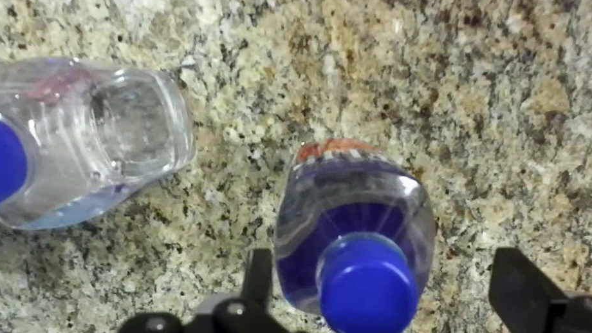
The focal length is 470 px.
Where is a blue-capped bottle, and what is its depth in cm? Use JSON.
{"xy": [366, 296], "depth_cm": 14.0}
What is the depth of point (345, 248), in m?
0.150
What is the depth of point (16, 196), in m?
0.160
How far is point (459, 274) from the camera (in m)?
0.328
